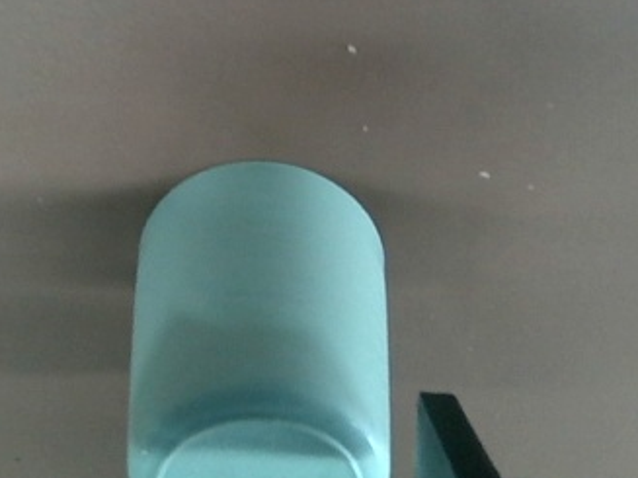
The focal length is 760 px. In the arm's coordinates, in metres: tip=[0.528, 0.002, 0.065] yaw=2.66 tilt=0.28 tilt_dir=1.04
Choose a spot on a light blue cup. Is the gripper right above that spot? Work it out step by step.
Light blue cup: at (258, 449)
Going straight down, the gripper lands at: (203, 410)
Gap right in the picture: about 0.012 m
Gap up in the picture: about 0.004 m
Picture right, in the arm's axes = (cos(yaw), sin(yaw)) = (cos(2.66), sin(2.66)) = (-0.886, 0.463)
Picture up, in the arm's axes = (-sin(yaw), cos(yaw)) = (-0.463, -0.886)
Move = gap right * picture right + gap up * picture up = 0.012 * (-0.886, 0.463) + 0.004 * (-0.463, -0.886) = (-0.012, 0.002) m
New position = tip + move = (0.528, 0.002) + (-0.012, 0.002) = (0.516, 0.004) m
Length of the move = sqrt((-0.012)^2 + 0.002^2) = 0.012 m
Lined up (within 0.02 m)? 0.012 < 0.02, so yes
